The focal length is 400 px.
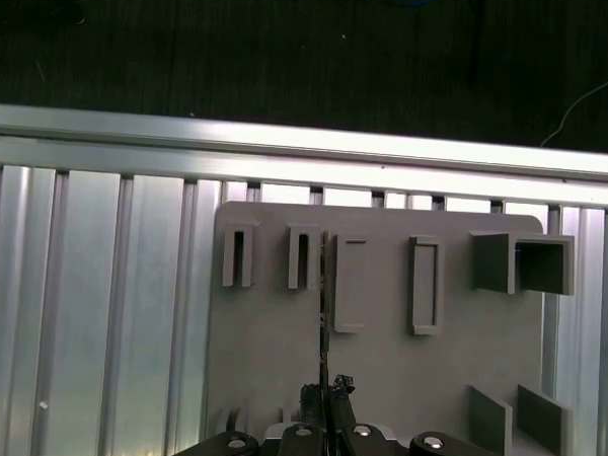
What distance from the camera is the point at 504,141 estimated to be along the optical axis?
112.1cm

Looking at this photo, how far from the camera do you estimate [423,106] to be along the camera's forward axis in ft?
3.620

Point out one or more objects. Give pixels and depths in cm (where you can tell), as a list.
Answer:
- holder plate (380, 361): 24.7 cm
- ram (324, 309)

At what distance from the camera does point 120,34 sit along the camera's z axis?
1.044m

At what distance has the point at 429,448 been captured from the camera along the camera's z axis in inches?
4.05

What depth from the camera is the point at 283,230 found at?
24.6 centimetres

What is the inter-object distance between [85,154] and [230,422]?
0.184 m

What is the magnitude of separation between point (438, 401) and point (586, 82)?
4.190 ft

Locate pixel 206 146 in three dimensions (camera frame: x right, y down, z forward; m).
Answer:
(-0.061, -0.051, 0.252)

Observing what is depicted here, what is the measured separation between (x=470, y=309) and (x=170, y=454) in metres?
0.207

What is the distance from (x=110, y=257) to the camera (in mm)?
244

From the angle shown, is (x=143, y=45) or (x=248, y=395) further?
(x=143, y=45)

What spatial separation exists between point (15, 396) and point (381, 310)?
22.9 centimetres

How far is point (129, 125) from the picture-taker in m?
0.247

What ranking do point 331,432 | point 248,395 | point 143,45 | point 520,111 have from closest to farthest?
point 331,432, point 248,395, point 143,45, point 520,111

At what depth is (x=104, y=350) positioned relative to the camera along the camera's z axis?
242mm

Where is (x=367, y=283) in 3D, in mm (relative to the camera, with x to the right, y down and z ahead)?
(39, 34, 249)

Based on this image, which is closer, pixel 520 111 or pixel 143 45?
pixel 143 45
